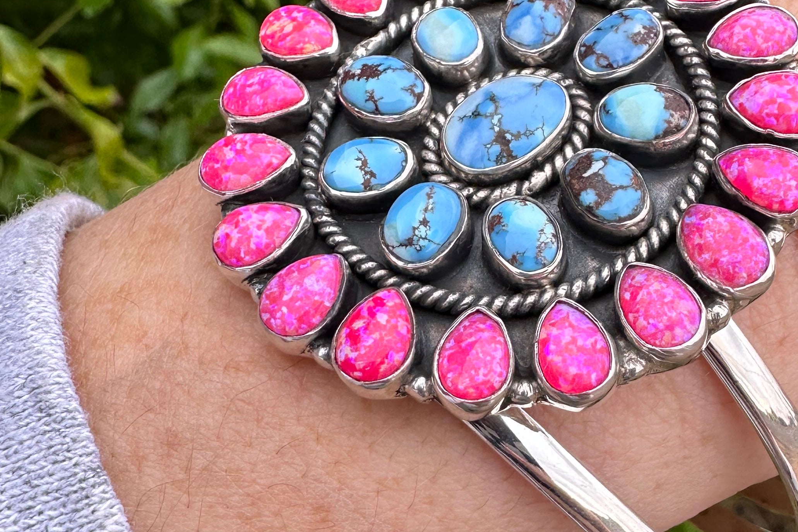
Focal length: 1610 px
the pink opal stone at (573, 349) camera depth	15.1 centimetres
depth of the turquoise stone at (506, 125)	16.0 centimetres
range to the teardrop pink stone at (769, 177)	15.6 centimetres
depth to pixel (314, 509)	15.8 centimetres
measured depth of pixel (477, 62)	16.6 centimetres
